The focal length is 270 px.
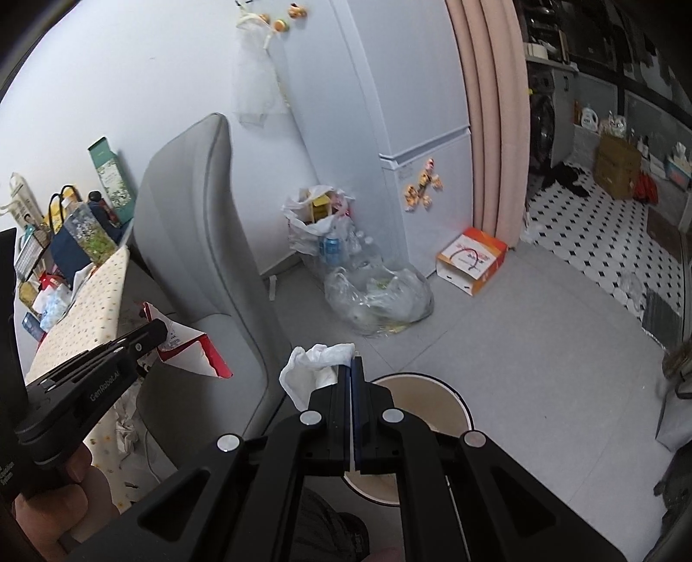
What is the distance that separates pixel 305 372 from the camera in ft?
0.449

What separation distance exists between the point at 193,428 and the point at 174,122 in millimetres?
1026

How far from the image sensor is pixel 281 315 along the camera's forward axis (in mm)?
1206

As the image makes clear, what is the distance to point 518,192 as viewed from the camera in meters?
0.812

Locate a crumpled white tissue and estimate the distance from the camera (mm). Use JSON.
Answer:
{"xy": [314, 372], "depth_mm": 134}

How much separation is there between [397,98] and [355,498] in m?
1.167

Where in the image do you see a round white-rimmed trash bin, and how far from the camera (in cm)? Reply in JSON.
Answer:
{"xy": [426, 411], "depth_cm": 53.1}

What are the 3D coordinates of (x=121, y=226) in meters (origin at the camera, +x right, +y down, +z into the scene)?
(-0.839, -0.262, 0.705)

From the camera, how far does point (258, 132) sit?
906 millimetres

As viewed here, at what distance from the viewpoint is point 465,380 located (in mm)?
791

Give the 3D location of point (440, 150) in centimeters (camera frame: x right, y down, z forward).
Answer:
(32.0, -49.3, 75.7)

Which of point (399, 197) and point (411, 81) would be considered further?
point (399, 197)

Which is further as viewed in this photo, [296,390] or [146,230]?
[146,230]

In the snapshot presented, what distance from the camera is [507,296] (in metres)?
0.937

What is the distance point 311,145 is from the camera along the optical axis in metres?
0.969

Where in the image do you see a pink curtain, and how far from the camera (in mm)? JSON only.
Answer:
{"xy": [493, 108], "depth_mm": 637}

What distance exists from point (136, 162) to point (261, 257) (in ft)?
2.537

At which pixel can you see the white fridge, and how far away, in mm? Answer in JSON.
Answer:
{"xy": [411, 130], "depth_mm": 652}

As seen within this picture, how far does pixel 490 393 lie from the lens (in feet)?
2.413

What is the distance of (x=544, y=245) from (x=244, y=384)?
1389mm

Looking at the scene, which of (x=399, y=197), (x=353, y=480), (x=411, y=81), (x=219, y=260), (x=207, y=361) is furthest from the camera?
(x=399, y=197)
